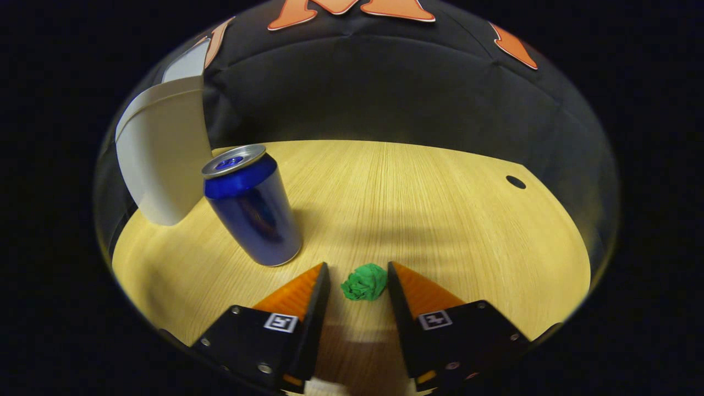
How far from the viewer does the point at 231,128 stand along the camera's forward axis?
0.392 metres

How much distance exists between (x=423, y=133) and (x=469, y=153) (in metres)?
0.139

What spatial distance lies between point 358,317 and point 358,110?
0.396 metres

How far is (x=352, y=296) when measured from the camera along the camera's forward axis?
118mm

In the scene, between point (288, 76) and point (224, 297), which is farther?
point (288, 76)

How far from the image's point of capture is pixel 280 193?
0.120m

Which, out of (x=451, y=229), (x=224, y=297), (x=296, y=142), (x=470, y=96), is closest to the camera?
(x=224, y=297)

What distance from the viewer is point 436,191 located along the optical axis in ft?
0.770

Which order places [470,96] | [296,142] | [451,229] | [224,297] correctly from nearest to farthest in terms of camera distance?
[224,297]
[451,229]
[470,96]
[296,142]

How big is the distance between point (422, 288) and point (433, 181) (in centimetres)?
20.5

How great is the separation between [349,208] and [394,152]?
20.6cm

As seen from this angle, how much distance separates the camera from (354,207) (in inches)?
8.29

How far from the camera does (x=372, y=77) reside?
26.5 cm

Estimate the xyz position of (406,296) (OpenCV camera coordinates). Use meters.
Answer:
(0.032, 0.064, 0.091)

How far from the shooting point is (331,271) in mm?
143

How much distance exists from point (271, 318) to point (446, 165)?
0.354 m

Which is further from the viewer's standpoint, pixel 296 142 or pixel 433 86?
pixel 296 142

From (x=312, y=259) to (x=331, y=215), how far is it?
0.214 feet

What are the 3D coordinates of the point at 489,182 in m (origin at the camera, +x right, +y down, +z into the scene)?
(0.252, -0.044, 0.256)

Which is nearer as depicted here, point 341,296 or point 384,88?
point 341,296

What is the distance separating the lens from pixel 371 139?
39.2cm

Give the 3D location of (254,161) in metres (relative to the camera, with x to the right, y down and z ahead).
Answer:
(-0.060, -0.029, 0.094)

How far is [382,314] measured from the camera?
109 mm
